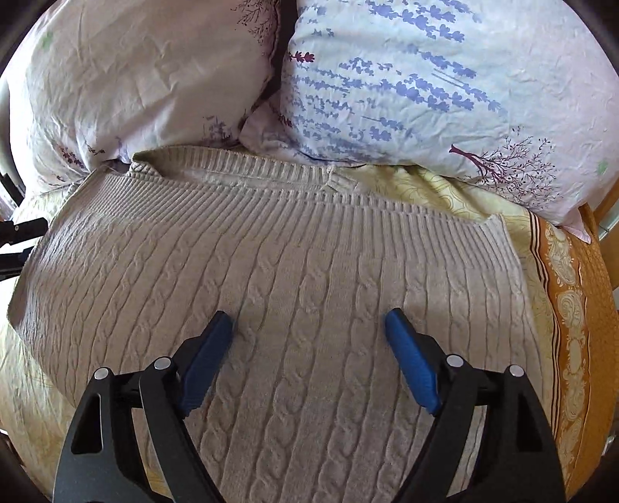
depth order pixel (x=267, y=357) vs pixel (x=441, y=193) - farther = pixel (x=441, y=193)
pixel (x=448, y=347) distance to camera (centimeters) = 10
distance pixel (x=146, y=231) to pixel (x=346, y=430) (centimeters) = 17
pixel (x=346, y=430) depth value (centimeters) = 8
